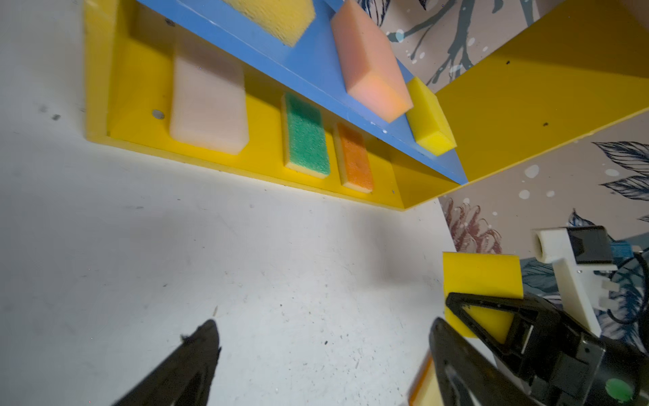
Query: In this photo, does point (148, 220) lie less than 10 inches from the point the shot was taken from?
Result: Yes.
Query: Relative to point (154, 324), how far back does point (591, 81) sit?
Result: 6.0 inches.
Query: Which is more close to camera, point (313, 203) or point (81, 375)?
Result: Point (81, 375).
